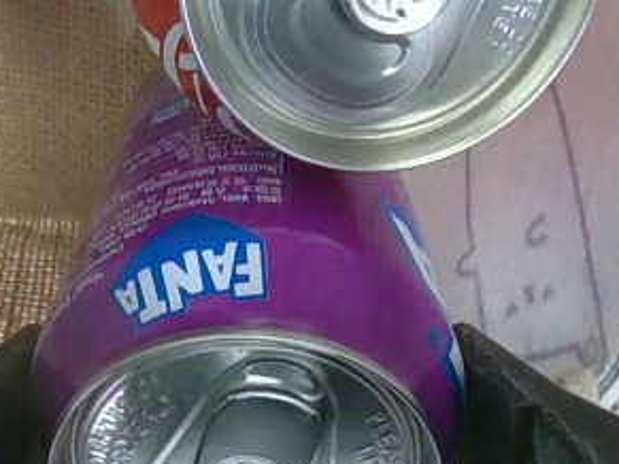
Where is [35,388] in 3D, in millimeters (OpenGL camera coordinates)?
(-39, -22, -116)

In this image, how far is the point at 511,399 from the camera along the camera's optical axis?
106 millimetres

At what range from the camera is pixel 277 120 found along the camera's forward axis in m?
0.112

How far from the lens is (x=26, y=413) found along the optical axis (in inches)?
4.53

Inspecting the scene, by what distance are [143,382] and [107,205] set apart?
39 mm

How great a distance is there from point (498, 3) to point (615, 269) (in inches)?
1.74

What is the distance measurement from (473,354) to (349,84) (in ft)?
0.147

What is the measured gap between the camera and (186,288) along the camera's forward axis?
0.349 ft

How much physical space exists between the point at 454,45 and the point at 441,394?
0.154ft

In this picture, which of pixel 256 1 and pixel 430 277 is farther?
pixel 430 277

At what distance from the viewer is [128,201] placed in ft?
0.417

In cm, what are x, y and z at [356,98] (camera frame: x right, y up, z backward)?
(0.6, 1.8, -11.3)

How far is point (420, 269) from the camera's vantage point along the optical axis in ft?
0.413

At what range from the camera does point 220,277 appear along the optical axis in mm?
107

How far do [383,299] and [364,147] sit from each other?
21mm

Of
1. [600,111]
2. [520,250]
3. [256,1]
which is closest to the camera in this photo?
[256,1]

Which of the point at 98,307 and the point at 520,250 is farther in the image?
the point at 520,250

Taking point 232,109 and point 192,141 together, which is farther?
point 192,141

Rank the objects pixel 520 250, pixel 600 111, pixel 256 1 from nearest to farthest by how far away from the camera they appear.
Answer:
pixel 256 1 < pixel 600 111 < pixel 520 250

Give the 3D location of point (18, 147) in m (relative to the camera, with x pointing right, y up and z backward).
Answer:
(-0.080, 0.023, -0.226)

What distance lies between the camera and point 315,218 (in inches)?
4.58

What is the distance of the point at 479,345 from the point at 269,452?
39 millimetres

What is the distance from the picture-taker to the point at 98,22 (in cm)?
21.1
